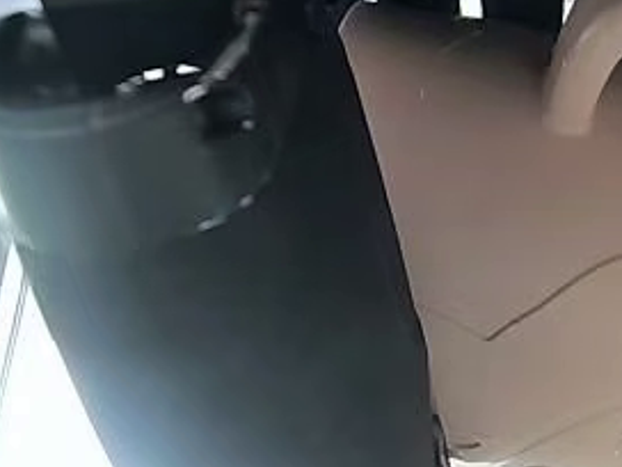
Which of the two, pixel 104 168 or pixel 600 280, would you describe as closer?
pixel 104 168

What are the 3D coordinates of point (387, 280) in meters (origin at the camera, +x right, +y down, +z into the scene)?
(0.008, 0.005, 0.073)

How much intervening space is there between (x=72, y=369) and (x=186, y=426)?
1.2 cm

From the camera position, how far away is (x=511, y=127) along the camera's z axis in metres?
0.09

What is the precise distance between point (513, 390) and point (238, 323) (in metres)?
0.04

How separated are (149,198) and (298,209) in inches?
0.51

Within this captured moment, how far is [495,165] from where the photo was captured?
89mm

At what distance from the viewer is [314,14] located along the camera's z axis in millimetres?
63

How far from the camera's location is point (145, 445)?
7.4 centimetres

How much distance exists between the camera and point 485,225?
9.0cm

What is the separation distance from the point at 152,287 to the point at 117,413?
15mm

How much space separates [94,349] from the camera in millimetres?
70

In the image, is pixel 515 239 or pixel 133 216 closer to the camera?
pixel 133 216

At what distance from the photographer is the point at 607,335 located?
0.291ft

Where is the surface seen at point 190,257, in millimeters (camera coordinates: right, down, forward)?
(-10, 2, 64)

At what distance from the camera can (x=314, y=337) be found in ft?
0.23

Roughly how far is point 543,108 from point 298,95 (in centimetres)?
4.1

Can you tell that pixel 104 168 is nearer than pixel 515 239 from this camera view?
Yes

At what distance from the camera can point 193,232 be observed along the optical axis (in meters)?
0.06

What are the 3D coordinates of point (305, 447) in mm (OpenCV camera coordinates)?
(0, 22, 76)
